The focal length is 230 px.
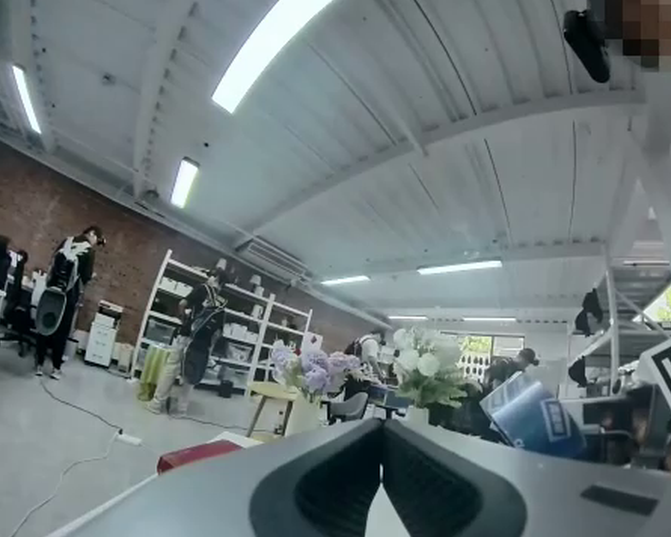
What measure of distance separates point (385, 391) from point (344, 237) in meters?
2.367

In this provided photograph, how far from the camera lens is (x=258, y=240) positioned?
4082mm

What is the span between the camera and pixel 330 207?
3045 millimetres

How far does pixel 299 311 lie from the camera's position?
185.72 inches

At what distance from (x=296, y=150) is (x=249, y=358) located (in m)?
3.420

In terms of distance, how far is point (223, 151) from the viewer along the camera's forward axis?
8.220ft

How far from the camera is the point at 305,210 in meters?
3.243

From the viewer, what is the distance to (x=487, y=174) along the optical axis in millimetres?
1830

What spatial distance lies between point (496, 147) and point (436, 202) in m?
0.919

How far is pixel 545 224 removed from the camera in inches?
78.31

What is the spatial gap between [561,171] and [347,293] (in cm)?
475.4

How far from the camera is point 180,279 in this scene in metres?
3.589

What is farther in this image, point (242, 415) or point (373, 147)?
point (242, 415)

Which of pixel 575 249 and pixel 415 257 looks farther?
pixel 415 257

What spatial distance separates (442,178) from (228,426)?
3.580 meters

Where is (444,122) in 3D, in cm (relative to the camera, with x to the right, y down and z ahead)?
(81.4, -121.6, 160.6)

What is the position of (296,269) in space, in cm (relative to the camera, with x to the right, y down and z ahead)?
(-81.7, 0.7, 482.3)

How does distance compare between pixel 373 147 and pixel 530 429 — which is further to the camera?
pixel 373 147

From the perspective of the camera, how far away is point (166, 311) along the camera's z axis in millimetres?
3338

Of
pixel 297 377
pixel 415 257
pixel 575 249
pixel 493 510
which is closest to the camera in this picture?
pixel 493 510

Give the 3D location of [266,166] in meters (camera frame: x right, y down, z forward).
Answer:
(-0.817, -1.189, 2.632)

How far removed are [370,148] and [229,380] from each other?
399.1 cm

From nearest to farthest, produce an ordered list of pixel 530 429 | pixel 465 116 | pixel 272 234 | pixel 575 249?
pixel 530 429 < pixel 465 116 < pixel 575 249 < pixel 272 234
